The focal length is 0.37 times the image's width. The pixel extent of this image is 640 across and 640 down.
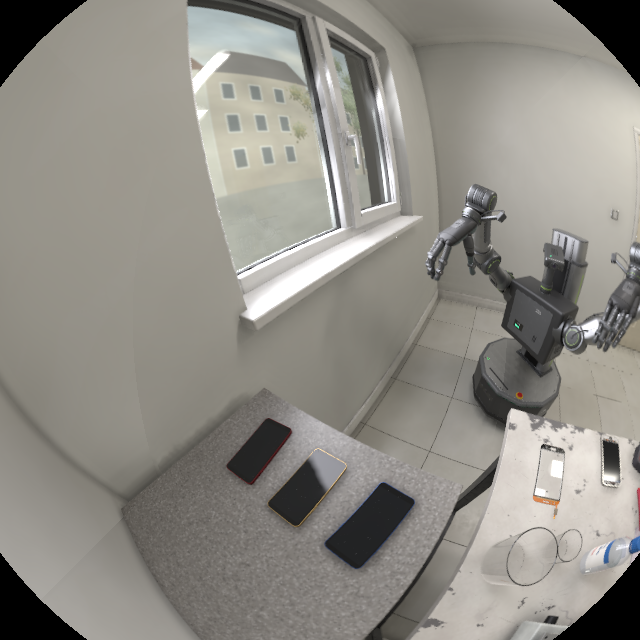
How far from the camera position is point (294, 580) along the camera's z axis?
0.20 meters

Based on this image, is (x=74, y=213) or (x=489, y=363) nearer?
(x=74, y=213)

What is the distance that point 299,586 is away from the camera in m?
0.19

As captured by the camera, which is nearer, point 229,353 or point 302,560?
point 302,560

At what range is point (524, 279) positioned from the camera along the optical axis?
0.88 metres

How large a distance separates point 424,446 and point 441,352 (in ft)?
2.65

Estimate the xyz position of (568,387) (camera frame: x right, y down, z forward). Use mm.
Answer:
(1795, 488, 994)

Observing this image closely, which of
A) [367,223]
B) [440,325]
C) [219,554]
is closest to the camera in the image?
[219,554]

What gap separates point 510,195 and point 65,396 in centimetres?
261.7

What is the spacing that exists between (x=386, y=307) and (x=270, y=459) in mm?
1009

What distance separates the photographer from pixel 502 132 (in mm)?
1080

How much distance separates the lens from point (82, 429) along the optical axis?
0.26 m

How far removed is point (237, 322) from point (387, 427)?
1.09 meters

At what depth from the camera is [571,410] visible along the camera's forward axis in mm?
855

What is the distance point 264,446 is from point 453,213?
2257mm

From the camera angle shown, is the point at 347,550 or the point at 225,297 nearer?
the point at 347,550

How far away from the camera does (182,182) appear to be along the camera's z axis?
1.155 feet

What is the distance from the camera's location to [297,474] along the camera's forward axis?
36.4 cm

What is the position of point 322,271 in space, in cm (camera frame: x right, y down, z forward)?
(0.7, -14.2, 68.8)

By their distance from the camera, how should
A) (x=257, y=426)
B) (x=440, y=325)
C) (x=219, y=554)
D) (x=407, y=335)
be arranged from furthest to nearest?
(x=440, y=325) > (x=407, y=335) > (x=257, y=426) > (x=219, y=554)

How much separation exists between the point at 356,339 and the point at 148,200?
0.92 m

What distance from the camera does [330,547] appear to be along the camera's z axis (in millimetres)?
242

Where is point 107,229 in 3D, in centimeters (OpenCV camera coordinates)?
(-36.0, -15.3, 26.9)
